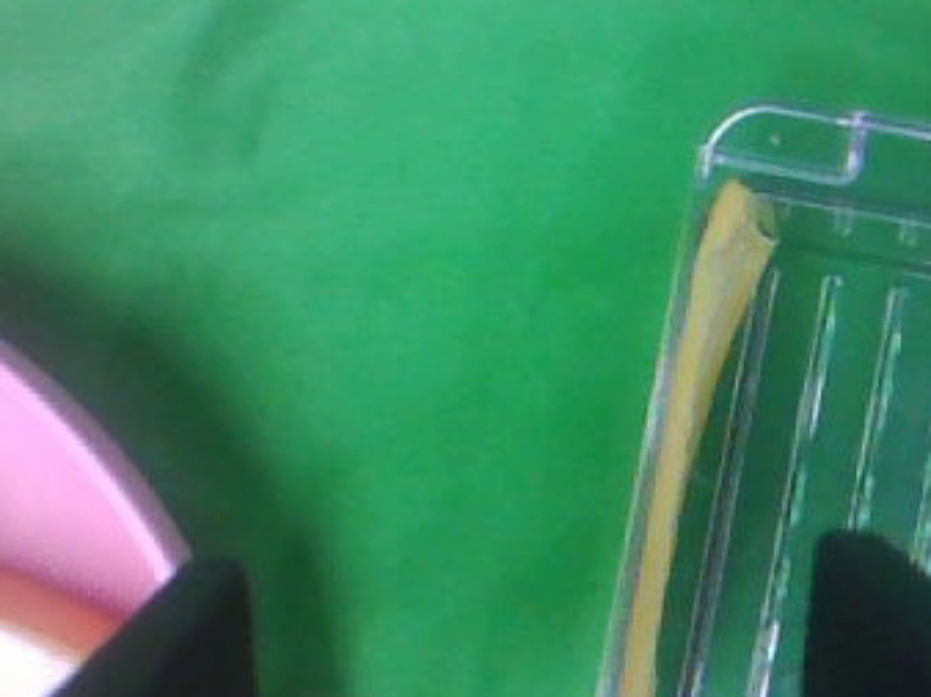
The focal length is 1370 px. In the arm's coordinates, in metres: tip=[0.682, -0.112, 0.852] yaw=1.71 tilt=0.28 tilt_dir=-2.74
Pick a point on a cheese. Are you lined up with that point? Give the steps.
Cheese: pixel (667, 505)
Where the gripper would land: (541, 409)
Offset right in the image ≈ 0.021 m
Offset up in the image ≈ -0.015 m
Image right, in the arm's axes = (cos(yaw), sin(yaw)) = (cos(1.71), sin(1.71)) = (-0.139, 0.990)
Image up, in the arm's axes = (-sin(yaw), cos(yaw)) = (-0.990, -0.139)
Move = offset right · image right + offset up · image up = 0.021 · (-0.139, 0.990) + (-0.015) · (-0.990, -0.139) = (0.012, 0.023) m
Goal = tip + move = (0.682, -0.112) + (0.012, 0.023) = (0.694, -0.089) m
Distance to move = √(0.012² + 0.023²) = 0.026 m
Lined up (within 0.02 m)? 0.026 ≥ 0.02, so no
